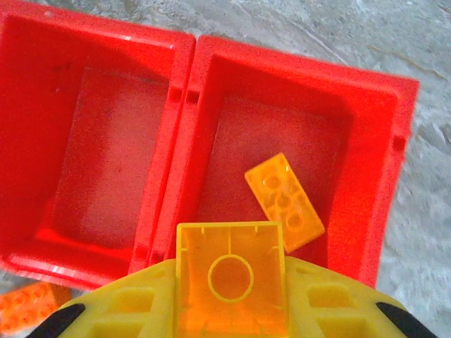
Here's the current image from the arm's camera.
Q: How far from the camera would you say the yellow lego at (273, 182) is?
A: about 19.7 cm
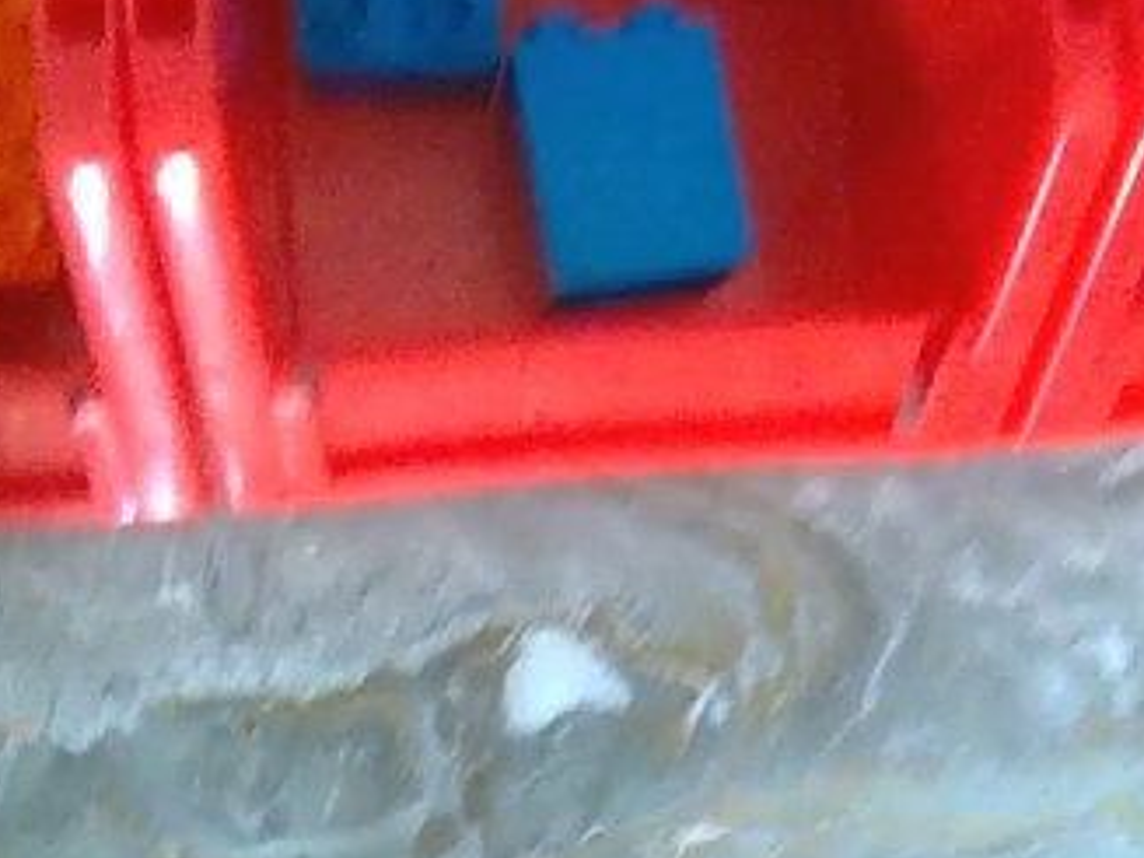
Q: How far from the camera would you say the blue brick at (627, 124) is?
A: about 21.0 cm
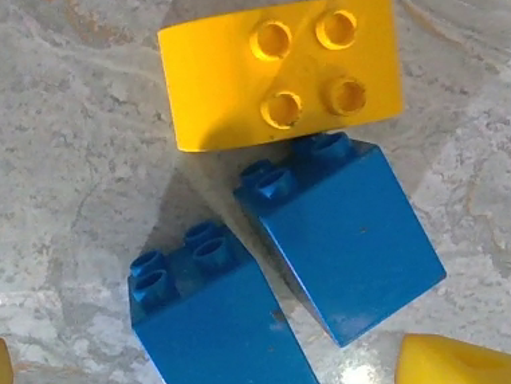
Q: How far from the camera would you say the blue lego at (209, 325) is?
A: about 11.8 cm
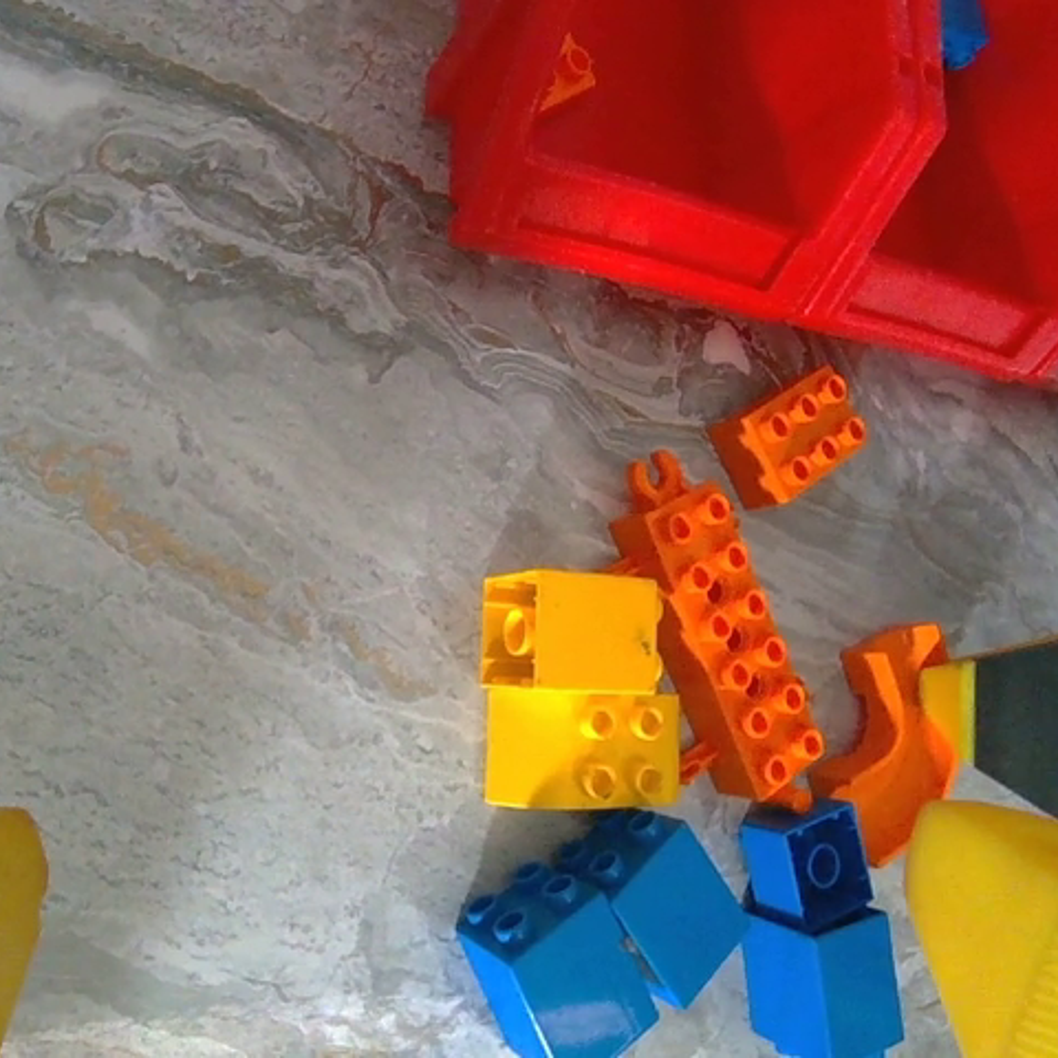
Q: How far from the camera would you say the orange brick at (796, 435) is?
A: about 28.9 cm
